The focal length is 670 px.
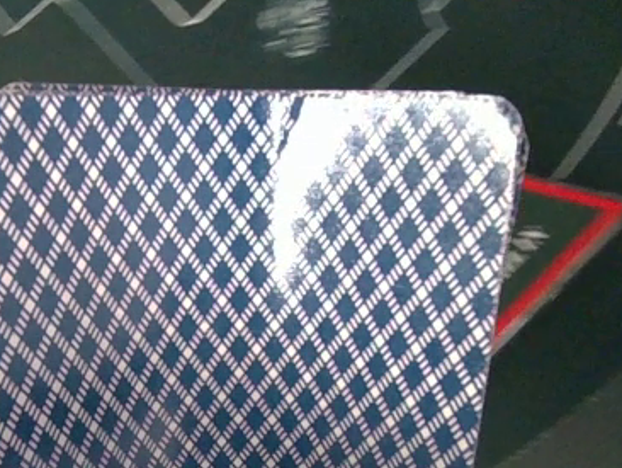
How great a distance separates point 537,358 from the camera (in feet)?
0.659

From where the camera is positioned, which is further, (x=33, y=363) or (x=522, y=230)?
(x=522, y=230)

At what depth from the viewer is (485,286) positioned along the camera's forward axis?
0.070 metres

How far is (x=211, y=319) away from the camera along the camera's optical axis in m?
0.067

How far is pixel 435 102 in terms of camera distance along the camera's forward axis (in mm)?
66

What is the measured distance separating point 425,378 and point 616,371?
0.508ft

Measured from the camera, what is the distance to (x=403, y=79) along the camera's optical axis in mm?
202

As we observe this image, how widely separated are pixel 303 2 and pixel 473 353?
5.99 inches

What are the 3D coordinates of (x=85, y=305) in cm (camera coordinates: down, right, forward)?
(0.7, -2.2, 6.4)

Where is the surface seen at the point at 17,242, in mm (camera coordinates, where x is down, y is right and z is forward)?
(1, -28, 62)

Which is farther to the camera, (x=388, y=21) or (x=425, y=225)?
(x=388, y=21)

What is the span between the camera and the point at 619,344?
0.204 m

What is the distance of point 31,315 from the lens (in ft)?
0.207

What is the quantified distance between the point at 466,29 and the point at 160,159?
161mm

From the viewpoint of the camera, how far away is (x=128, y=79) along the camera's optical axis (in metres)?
0.192

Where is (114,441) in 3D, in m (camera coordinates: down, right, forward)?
(0.022, -0.021, 0.067)

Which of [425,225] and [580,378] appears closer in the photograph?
[425,225]

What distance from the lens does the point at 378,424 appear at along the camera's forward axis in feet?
0.234
